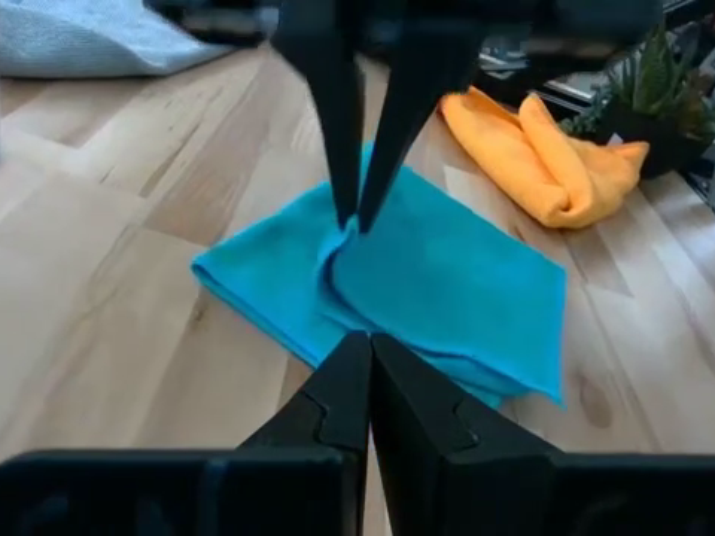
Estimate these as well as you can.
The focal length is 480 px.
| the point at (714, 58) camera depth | 50.6 centimetres |
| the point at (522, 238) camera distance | 33.7 centimetres |
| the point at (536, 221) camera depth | 36.6 centimetres |
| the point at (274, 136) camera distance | 32.9 centimetres |
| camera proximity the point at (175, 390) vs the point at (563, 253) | the point at (175, 390) |
